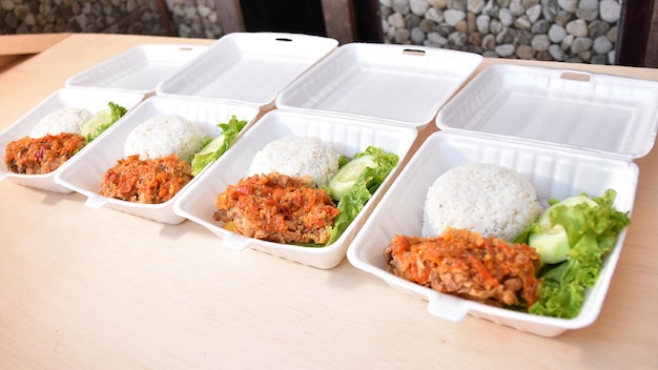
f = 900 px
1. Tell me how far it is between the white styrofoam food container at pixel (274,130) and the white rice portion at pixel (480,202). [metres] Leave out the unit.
0.28
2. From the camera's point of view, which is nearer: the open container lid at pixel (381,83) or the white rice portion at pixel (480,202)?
white rice portion
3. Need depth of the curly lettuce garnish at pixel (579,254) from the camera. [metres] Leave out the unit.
0.74
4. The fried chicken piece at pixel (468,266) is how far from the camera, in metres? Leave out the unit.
0.75
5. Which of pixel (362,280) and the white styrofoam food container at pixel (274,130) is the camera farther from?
white styrofoam food container at pixel (274,130)
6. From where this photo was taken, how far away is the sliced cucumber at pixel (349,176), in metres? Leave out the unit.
0.92
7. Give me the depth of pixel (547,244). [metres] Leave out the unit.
0.78
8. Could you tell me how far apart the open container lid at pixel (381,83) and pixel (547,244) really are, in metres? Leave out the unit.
0.39
